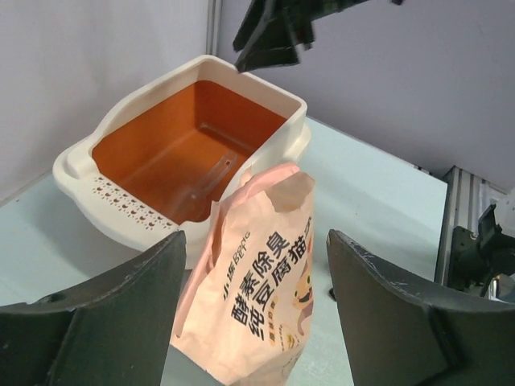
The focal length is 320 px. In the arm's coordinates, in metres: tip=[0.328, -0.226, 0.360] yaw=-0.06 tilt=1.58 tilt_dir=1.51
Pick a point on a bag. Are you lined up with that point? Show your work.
Bag: pixel (242, 325)
Going straight down, the gripper lands at: (229, 333)
Offset right in the picture ≈ 0.013 m
Offset up in the picture ≈ 0.012 m
Picture right, in the arm's axes = (cos(yaw), sin(yaw)) = (cos(-0.06), sin(-0.06)) = (0.998, -0.060)
Picture up, in the arm's axes = (-sin(yaw), cos(yaw)) = (0.060, 0.998)
Move = offset right × picture right + offset up × picture up = 0.013 × (0.998, -0.060) + 0.012 × (0.060, 0.998) = (0.014, 0.011) m
New position = tip + move = (0.328, -0.226) + (0.014, 0.011) = (0.342, -0.215) m
Distance to move = √(0.014² + 0.011²) = 0.018 m
Lined up (within 0.02 m)? 0.018 < 0.02, so yes
